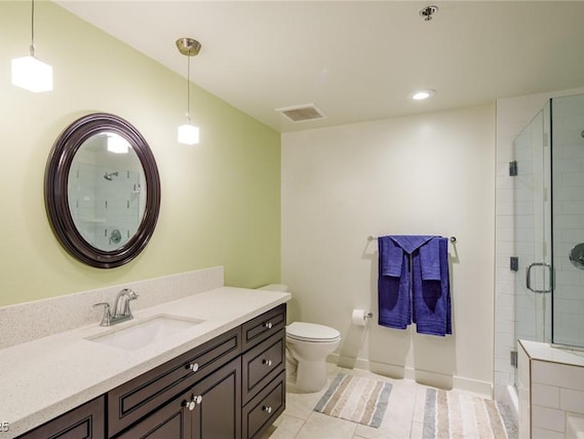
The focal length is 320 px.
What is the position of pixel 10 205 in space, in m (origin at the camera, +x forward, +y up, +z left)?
(1.25, 0.06, 1.15)

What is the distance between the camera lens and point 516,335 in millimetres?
2545

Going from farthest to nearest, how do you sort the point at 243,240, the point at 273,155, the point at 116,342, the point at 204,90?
the point at 273,155 → the point at 243,240 → the point at 204,90 → the point at 116,342

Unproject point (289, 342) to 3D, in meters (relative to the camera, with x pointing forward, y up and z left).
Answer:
(2.69, -1.05, 0.02)

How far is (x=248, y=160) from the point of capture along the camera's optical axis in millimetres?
2919

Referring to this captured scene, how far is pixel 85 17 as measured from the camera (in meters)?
1.52

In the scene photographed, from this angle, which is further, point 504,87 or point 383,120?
point 383,120

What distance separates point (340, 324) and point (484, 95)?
2.35 m

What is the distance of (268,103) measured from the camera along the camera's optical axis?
2.63 m

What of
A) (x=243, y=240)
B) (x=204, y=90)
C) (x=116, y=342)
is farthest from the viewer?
(x=243, y=240)

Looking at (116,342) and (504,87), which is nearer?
(116,342)

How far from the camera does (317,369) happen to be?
8.77 feet

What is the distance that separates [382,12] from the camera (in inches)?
60.7

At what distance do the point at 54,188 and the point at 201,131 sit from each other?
1.14 m

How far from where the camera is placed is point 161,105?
1.97m

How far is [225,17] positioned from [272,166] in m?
1.83

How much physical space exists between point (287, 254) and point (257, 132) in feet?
4.34

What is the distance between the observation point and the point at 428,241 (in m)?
2.79

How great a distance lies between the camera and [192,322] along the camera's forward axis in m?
1.63

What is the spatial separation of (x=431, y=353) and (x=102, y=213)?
282 cm

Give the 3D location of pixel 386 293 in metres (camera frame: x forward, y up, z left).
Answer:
(2.89, -0.66, -0.84)

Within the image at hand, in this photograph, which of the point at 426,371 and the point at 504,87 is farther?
the point at 426,371

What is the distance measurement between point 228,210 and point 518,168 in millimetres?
2316
